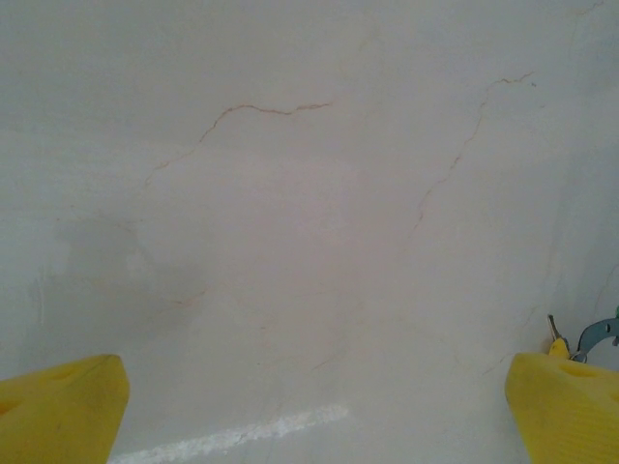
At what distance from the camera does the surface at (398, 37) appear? 27.6 cm
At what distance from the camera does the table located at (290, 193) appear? 23.4 cm
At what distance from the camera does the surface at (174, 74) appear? 20.2 cm
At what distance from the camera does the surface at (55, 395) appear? 7.2 cm
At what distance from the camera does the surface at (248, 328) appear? 22.1 cm
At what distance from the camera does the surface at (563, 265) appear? 37.5 cm
